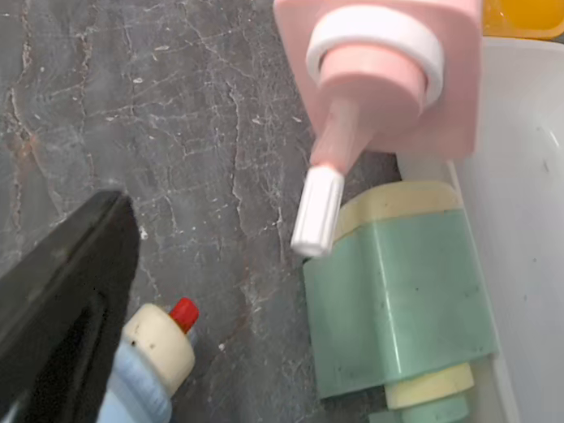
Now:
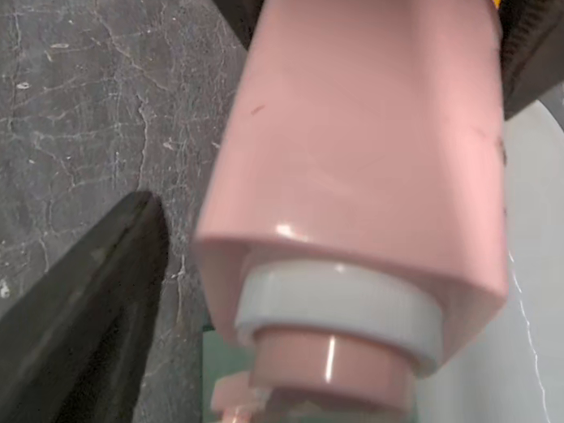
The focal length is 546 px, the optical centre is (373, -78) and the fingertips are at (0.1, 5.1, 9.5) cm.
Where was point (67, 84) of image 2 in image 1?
[171, 77]
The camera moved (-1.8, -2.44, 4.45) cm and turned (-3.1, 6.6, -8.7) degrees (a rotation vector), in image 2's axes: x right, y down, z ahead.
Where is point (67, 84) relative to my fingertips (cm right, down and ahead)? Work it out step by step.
In image 1: (171, 77)
Lens distortion: small
Corrected for the turn = (171, 77) rotated by (3.1, -6.6, 8.7) degrees = (79, 15)
Parallax in y = 15 - 84 = -69 px
Pixels from centre = 15 - (-78) = 93 px
Depth = (focal length * move down - pixels from centre * move ahead) / parallax = (546 * (-2.44) - 93 * 4.45) / (-69) = (-1332.24 - 413.85) / (-69) = -1746.09 / (-69) = 25.3 cm
Right of the camera ~ -14.3 cm
Down from the camera ~ 7.0 cm
Offset = (right, down, depth) - fingertips = (-14.3, 7.0, 25.3) - (0.1, 5.1, 9.5) = (-14.4, 1.9, 15.8) cm
Is that point where the fingertips would close? no
